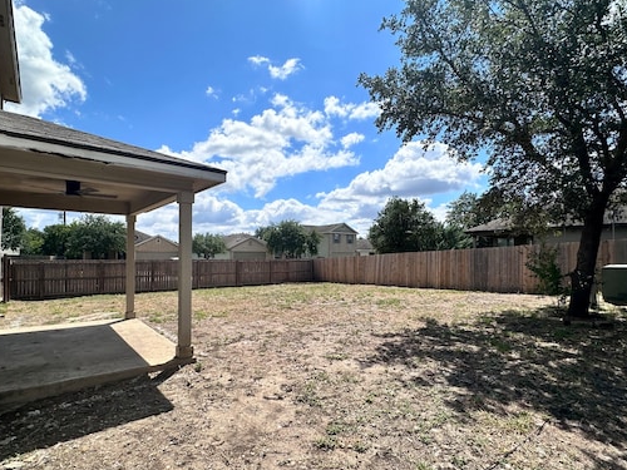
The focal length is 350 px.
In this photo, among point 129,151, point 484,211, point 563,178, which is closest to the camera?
point 129,151

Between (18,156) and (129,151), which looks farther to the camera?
(129,151)

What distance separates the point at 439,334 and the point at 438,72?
562 centimetres

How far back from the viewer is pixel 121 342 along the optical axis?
216 inches

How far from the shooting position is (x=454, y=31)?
8008 millimetres

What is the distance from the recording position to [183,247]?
4559mm

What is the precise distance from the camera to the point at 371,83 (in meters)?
8.58

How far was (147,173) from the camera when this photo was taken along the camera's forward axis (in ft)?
14.3

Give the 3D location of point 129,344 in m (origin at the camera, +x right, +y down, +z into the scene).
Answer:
(-2.90, 1.72, 5.42)

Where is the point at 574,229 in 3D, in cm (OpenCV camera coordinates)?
(1001, -16, 1391)

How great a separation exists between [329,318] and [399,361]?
10.9ft

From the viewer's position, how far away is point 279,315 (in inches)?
333

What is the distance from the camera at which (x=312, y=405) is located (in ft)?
11.0

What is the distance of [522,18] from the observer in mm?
6957

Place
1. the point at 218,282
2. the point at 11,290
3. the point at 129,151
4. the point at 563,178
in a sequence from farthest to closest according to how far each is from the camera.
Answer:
the point at 218,282 → the point at 11,290 → the point at 563,178 → the point at 129,151

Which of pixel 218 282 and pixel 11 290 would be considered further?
pixel 218 282

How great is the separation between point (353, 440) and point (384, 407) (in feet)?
2.28

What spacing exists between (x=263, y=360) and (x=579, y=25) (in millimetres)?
7332

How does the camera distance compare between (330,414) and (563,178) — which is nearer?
(330,414)

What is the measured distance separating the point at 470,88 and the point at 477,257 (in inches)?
299

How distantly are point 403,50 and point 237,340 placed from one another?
7292mm

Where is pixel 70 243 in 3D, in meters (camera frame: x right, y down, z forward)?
(-21.54, 0.83, 30.82)

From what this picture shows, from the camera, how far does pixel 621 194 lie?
8053 millimetres
